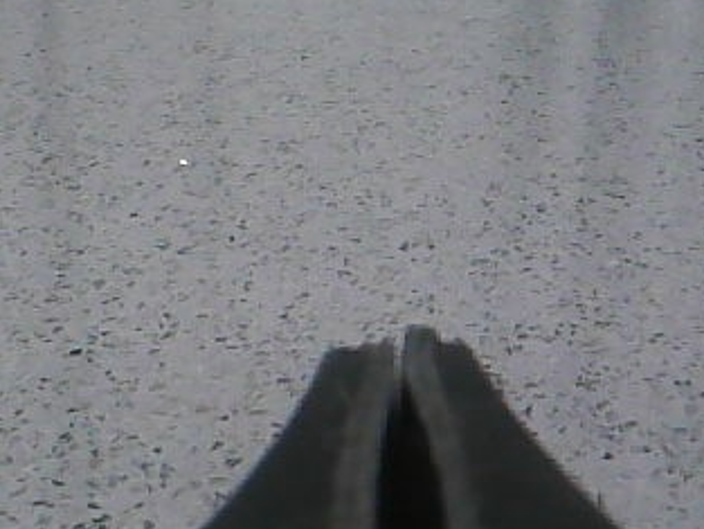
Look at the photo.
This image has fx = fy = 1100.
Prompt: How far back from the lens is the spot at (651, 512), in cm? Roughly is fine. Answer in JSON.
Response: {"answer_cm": 21}

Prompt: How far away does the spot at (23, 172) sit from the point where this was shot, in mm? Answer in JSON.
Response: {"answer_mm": 340}

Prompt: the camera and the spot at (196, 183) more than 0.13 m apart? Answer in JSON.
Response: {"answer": true}

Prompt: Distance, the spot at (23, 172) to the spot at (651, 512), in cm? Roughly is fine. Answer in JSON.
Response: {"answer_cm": 22}

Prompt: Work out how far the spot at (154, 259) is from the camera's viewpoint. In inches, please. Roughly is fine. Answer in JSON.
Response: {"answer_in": 12}

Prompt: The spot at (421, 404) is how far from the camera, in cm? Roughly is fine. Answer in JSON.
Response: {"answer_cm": 11}

